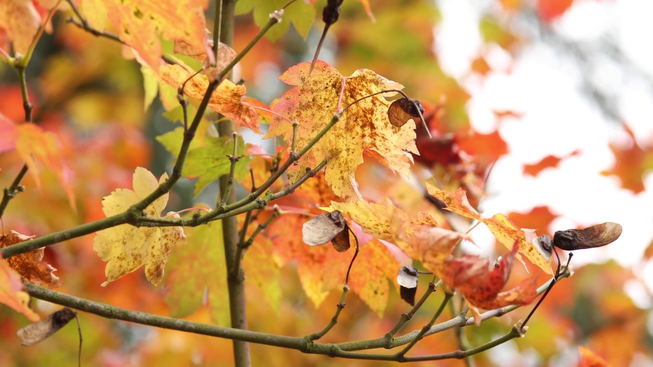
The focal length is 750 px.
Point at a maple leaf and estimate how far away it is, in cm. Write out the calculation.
Pixel: (347, 129)
Edge pixels: (280, 78), (409, 166)
Size in pixels = sqrt((409 - 280)^2 + (166 - 78)^2) = 156 px
True size: about 6.8 cm
Distance from the camera = focal length * true size / size in pixels = 750 * 6.8 / 156 = 32.7 cm
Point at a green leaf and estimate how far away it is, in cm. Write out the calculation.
Pixel: (199, 274)
Edge pixels: (191, 313), (203, 226)
Size in pixels = sqrt((203 - 191)^2 + (313 - 226)^2) = 88 px
True size: about 4.9 cm
Distance from the camera = focal length * true size / size in pixels = 750 * 4.9 / 88 = 41.8 cm
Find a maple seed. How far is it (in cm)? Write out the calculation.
Pixel: (587, 236)
Edge pixels: (553, 242), (621, 230)
Size in pixels = sqrt((621 - 553)^2 + (242 - 230)^2) = 69 px
True size: about 2.7 cm
Distance from the camera = focal length * true size / size in pixels = 750 * 2.7 / 69 = 29.3 cm
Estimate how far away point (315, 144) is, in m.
0.321
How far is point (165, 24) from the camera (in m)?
0.277
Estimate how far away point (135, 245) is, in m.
0.316
